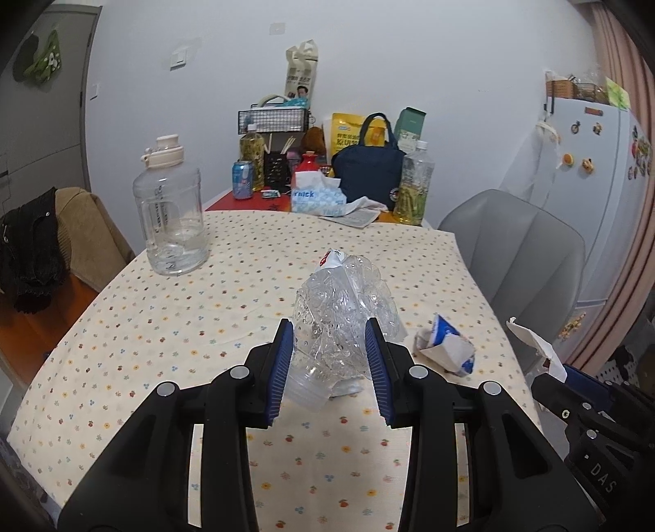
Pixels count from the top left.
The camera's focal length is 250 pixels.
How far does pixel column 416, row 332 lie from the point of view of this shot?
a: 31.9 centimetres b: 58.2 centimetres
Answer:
a: 31.9 centimetres
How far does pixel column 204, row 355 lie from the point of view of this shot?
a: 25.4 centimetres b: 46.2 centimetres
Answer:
a: 25.4 centimetres
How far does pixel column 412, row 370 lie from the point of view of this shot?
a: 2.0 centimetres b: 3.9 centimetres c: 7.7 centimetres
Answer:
c: 7.7 centimetres
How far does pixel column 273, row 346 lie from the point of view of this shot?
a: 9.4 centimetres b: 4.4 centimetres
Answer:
a: 9.4 centimetres
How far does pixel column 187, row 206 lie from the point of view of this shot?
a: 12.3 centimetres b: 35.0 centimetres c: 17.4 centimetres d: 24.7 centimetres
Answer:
b: 35.0 centimetres
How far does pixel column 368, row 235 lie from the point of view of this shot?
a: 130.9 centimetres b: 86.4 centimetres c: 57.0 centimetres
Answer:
c: 57.0 centimetres
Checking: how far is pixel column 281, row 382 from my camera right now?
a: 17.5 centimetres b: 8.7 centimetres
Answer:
b: 8.7 centimetres
